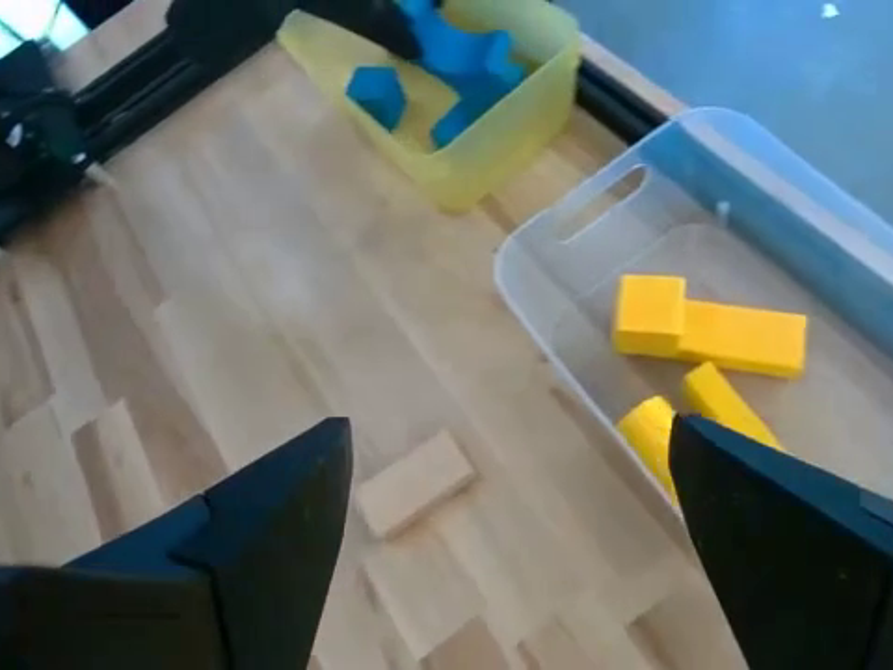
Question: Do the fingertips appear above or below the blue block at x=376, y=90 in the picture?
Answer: The fingertips appear below the blue block at x=376, y=90 in the picture.

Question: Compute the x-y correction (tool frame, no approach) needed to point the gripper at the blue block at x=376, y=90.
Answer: For a straight-on approach to the blue block at x=376, y=90, shift the end effector 0.068 m left and 0.069 m up.

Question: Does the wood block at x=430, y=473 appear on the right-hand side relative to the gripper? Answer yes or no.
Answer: no

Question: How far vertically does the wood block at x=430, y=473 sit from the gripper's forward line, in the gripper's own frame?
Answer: The tool-frame vertical offset from the gripper line to the wood block at x=430, y=473 comes out to 0.123 m down.

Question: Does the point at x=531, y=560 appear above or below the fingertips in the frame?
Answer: The point at x=531, y=560 appears below the fingertips in the frame.

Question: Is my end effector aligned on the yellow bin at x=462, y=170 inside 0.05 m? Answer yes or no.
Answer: yes

